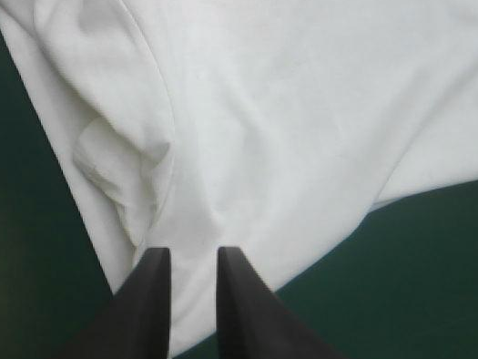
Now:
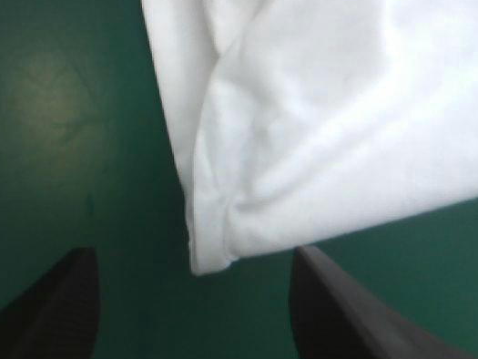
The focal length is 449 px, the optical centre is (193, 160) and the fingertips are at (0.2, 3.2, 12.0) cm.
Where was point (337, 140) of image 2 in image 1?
[208, 274]
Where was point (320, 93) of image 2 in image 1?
[192, 253]
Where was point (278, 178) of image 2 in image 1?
[182, 302]
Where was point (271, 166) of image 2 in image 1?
[177, 297]
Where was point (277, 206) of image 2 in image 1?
[186, 319]
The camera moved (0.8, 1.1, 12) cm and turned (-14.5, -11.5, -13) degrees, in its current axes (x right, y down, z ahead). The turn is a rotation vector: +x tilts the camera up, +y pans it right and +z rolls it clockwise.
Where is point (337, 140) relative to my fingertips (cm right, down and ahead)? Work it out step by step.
Same point in image 1: (208, 274)
Lens distortion: small
With the camera's turn undone = (208, 274) rotated by (14.5, 11.5, 13) degrees = (284, 170)
Parallax in x = 284 - 337 = -53 px
Pixels from centre = 284 - 193 = 91 px
Depth = (focal length * move right - pixels from centre * move ahead) / parallax = (449 * 0.8 - 91 * 12) / (-53) = (359.2 - 1092) / (-53) = -732.8 / (-53) = 13.8 cm
Right of the camera = (x - centre x) * depth / focal length = (337 - 193) * 13.8 / 449 = 4.4 cm
Down from the camera = (y - centre y) * depth / focal length = (140 - 160) * 13.8 / 449 = -0.6 cm
From the fingertips = (right, down, depth) - fingertips = (4.4, -0.6, 13.8) - (0.2, 3.2, 12.0) = (4.2, -3.8, 1.8) cm
If I closed now, would that point be between the fingertips? no
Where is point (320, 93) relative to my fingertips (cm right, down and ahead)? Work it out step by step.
Same point in image 1: (192, 253)
Lens distortion: small
With the camera's turn undone = (192, 253) rotated by (14.5, 11.5, 13) degrees = (274, 147)
Parallax in y = 147 - 93 = 54 px
Pixels from centre = 147 - 160 = -13 px
Depth = (focal length * move down - pixels from centre * move ahead) / parallax = (449 * 1.1 - (-13) * 12) / 54 = (493.9 - (-156)) / 54 = 649.9 / 54 = 12.0 cm
Right of the camera = (x - centre x) * depth / focal length = (320 - 193) * 12.0 / 449 = 3.4 cm
Down from the camera = (y - centre y) * depth / focal length = (93 - 160) * 12.0 / 449 = -1.8 cm
From the fingertips = (right, down, depth) - fingertips = (3.4, -1.8, 12.0) - (0.2, 3.2, 12.0) = (3.2, -5.0, 0.0) cm
If I closed now, would that point be between the fingertips? no
